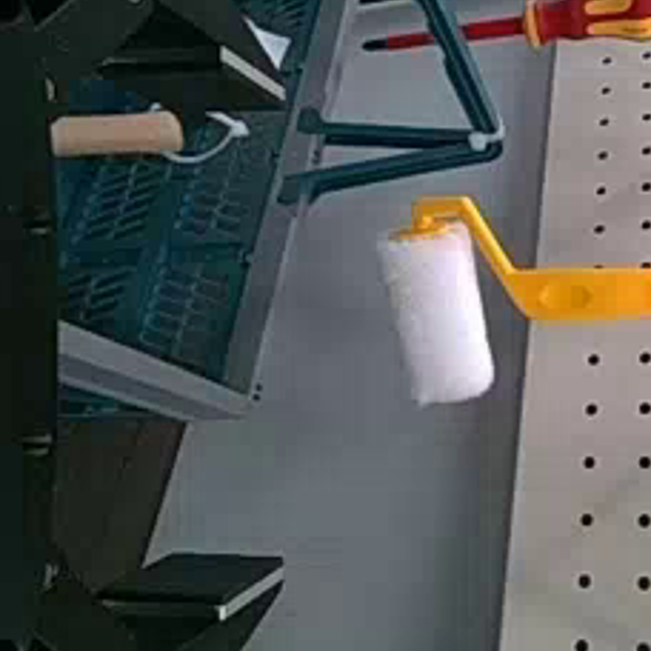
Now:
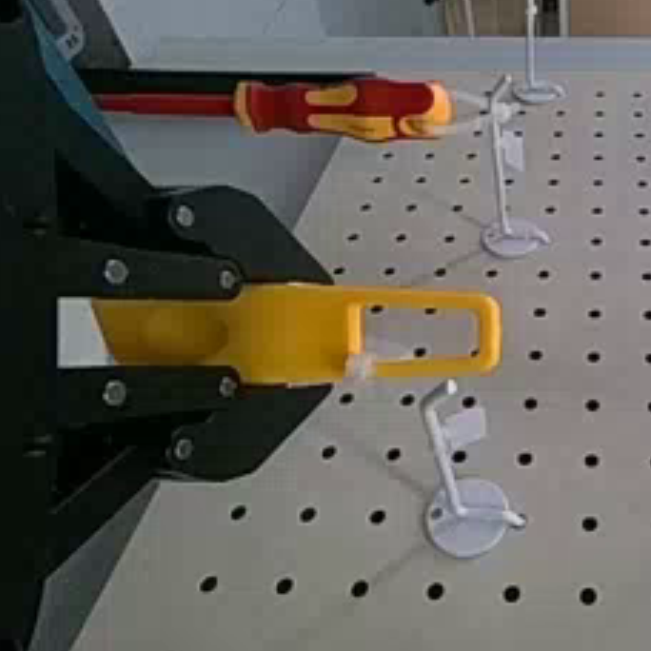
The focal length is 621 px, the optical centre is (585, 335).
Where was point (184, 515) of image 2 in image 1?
[555, 364]
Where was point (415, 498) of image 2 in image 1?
out of view
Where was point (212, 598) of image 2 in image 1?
[596, 420]
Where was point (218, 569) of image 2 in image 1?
[594, 400]
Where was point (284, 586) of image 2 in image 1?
[644, 408]
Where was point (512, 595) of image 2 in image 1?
out of view
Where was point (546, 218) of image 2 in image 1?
out of view
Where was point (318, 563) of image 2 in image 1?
out of view
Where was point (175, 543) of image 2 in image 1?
[557, 384]
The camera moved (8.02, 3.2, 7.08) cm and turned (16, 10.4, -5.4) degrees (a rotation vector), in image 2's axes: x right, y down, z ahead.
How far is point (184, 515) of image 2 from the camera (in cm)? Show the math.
Same point in image 1: (555, 364)
Lens distortion: small
Corrected for the turn = (555, 364) rotated by (-16, -10.4, 5.4) degrees = (423, 539)
Shift in x = 423 − 184 = 239 px
Pixels from centre = 423 − 585 = -162 px
Depth = (focal length × move right − pixels from centre × move ahead) ÷ shift = (621 × 8.02 − (-162) × 7.08) ÷ 239 = (4980.42 − (-1146.96)) ÷ 239 = 6127.38 ÷ 239 = 25.6 cm
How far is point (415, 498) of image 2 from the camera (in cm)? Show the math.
Same point in image 1: out of view, so can't triangulate
Depth ≈ 25.7 cm
